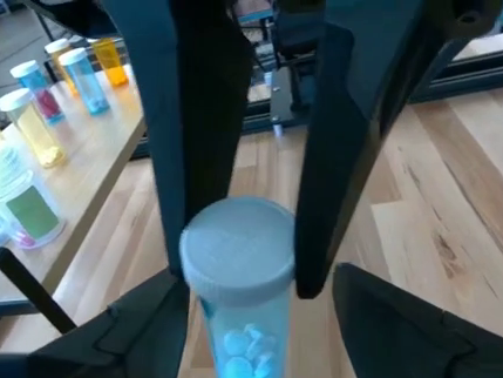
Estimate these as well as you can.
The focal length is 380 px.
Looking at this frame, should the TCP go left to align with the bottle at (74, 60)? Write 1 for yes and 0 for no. 1
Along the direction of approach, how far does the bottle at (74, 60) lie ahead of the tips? About 29.7 centimeters, forward only.
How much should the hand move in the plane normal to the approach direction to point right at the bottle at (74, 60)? It's 16.6 centimeters to the left and 7.1 centimeters up in the gripper's frame.
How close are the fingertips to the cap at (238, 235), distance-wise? That's about 2.9 centimeters.
